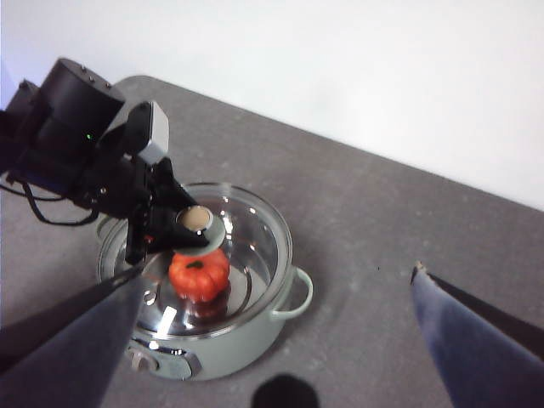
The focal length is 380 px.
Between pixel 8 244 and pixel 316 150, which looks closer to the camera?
pixel 8 244

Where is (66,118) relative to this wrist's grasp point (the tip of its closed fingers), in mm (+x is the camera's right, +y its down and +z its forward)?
(-171, -94, 178)

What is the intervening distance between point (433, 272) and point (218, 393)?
1.271 feet

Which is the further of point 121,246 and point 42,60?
point 42,60

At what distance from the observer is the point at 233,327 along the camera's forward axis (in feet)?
1.362

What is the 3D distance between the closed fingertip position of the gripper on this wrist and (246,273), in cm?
45.6

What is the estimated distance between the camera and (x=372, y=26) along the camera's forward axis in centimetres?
68.9

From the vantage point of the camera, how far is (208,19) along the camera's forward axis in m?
0.842

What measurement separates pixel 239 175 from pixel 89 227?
0.948ft

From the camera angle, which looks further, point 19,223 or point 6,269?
point 19,223

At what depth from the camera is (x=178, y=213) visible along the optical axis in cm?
44.5

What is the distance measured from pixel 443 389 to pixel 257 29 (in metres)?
0.725

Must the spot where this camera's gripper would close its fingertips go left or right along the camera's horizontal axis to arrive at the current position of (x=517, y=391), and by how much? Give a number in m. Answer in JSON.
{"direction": "right", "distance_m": 0.052}

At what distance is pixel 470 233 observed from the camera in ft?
2.299

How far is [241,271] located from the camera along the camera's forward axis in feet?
1.915

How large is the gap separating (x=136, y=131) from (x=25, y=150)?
87mm

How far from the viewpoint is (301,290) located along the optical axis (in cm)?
60.5

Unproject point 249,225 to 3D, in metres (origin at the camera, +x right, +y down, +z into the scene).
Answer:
(-0.042, 0.033, 0.548)

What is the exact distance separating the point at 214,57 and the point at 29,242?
55.0 cm

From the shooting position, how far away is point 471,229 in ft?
2.321

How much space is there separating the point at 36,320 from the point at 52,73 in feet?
0.927

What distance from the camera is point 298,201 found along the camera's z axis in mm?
736

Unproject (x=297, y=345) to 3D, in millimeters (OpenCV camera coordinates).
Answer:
(26, 202, 543)

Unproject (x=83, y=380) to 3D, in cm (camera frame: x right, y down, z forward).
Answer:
(-4.8, 4.4, 9.4)

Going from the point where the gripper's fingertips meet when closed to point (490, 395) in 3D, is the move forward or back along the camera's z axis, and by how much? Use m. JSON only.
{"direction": "back", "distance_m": 0.043}

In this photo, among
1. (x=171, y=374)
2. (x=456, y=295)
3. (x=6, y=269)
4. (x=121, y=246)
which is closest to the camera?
(x=456, y=295)

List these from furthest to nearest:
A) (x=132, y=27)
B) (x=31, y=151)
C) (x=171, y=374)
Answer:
(x=132, y=27) > (x=171, y=374) > (x=31, y=151)
